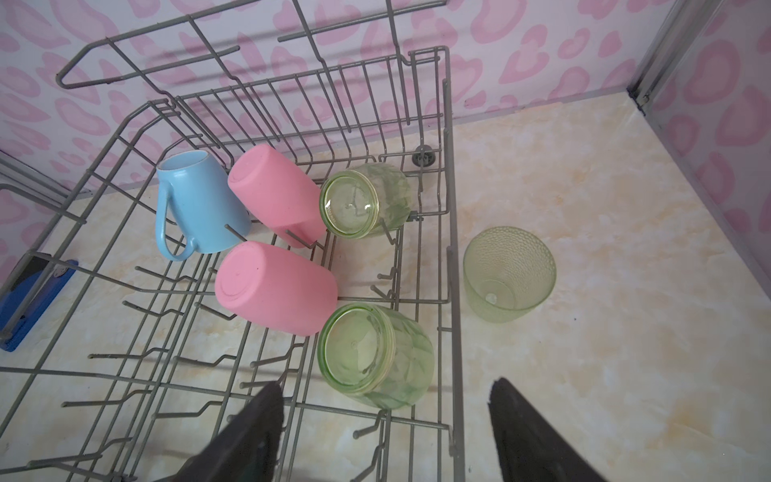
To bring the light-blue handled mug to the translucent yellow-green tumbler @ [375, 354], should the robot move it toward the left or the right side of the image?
Right.
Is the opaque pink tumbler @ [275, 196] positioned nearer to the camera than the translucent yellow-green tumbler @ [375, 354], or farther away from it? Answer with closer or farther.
Farther.
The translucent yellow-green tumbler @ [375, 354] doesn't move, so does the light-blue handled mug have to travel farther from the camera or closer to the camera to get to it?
Closer.
